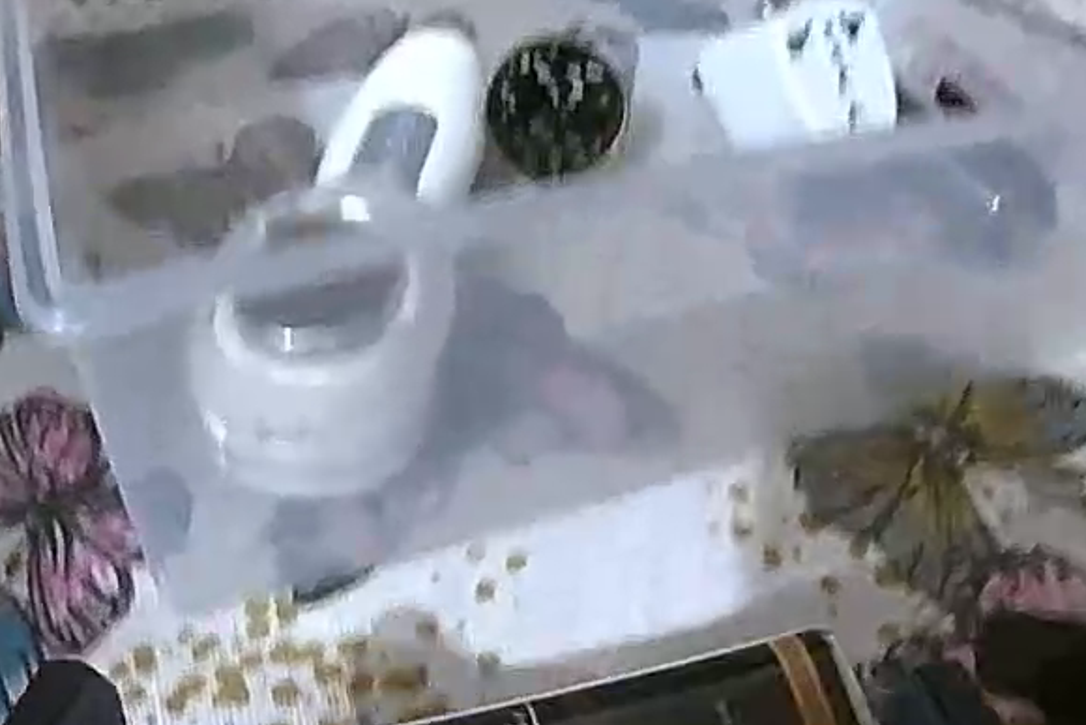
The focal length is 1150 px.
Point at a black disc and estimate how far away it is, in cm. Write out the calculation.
Position in the image: (555, 98)
Endpoints: (485, 107), (630, 107)
Span in the image = 630 - 485 = 145 px
Real span ≈ 3.3 cm
Distance = focal length · real span / span in the image = 1150 · 3.3 / 145 = 26.2 cm
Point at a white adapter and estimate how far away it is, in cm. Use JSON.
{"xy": [798, 70], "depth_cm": 24.2}
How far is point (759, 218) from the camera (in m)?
0.16
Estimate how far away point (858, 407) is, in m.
0.21
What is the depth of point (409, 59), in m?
0.26
